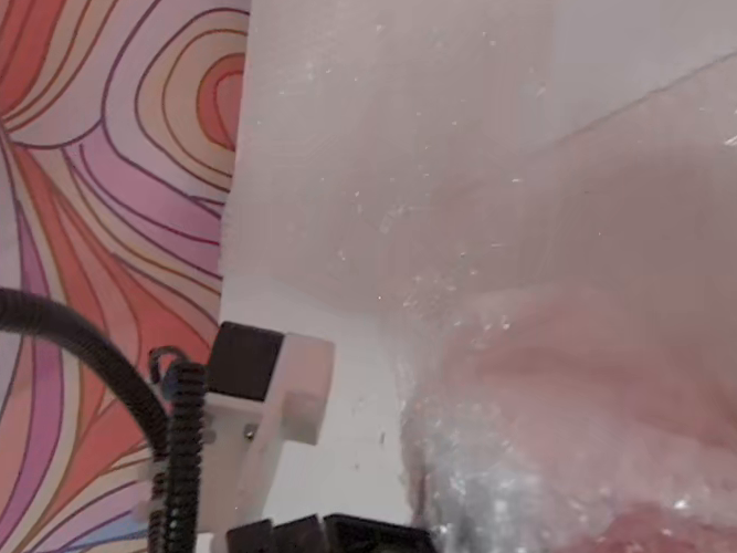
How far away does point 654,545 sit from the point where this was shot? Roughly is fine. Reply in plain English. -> Seen from the camera, point 654,545 lies at a depth of 20 cm.
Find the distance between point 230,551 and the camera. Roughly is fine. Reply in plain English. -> From the viewpoint of this photo, point 230,551 is 23 cm away.
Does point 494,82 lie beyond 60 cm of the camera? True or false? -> False
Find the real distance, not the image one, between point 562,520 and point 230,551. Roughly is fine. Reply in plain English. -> A string stretched from point 562,520 to point 230,551 would measure 10 cm.
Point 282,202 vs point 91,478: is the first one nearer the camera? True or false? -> True
